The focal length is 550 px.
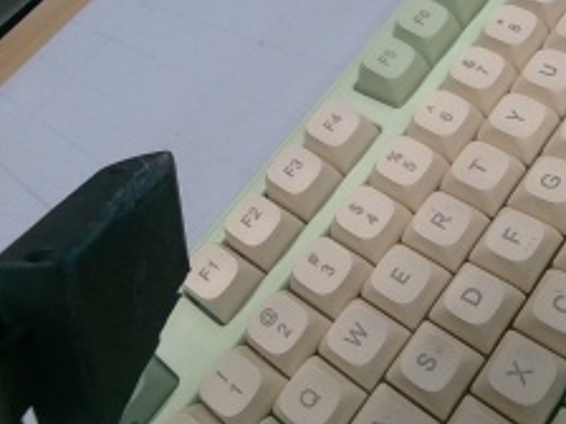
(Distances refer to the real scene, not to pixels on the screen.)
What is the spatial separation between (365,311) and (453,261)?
0.087 ft

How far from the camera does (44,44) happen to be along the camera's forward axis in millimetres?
378

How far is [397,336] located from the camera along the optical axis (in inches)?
5.28

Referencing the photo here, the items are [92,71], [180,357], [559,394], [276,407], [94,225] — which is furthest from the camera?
[92,71]

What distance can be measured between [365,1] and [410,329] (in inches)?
6.85

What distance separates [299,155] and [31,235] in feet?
0.32

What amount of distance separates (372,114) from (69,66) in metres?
0.22

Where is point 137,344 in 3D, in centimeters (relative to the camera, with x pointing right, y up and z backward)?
(-2.2, -2.0, -8.7)

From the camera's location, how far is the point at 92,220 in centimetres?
8.1

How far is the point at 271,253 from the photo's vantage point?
159 millimetres

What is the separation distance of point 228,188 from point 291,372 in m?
0.10

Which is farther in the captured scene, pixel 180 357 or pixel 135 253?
pixel 180 357

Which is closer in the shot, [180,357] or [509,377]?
[509,377]

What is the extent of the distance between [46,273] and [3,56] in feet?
1.24

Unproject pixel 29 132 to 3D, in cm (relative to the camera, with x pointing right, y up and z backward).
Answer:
(-13.2, 4.2, -31.2)

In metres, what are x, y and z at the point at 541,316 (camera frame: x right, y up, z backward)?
(0.060, -0.024, -0.119)

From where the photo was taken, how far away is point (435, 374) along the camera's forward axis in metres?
0.12

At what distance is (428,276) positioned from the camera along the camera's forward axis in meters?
0.14

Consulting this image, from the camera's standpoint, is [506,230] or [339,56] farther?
[339,56]

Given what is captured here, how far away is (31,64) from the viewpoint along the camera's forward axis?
0.35m

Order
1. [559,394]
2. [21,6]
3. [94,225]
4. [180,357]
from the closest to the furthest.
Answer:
[94,225]
[559,394]
[180,357]
[21,6]

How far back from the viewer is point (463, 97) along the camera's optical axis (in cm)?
15.9

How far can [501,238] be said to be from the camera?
5.21 inches
